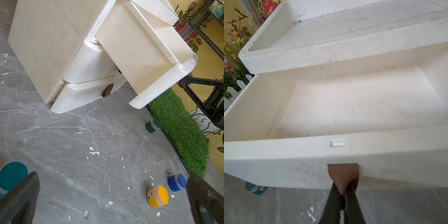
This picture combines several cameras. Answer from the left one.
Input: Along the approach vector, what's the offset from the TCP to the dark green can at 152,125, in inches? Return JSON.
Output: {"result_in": 12.2}
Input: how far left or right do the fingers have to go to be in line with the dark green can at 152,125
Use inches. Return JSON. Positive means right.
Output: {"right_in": 5.0}
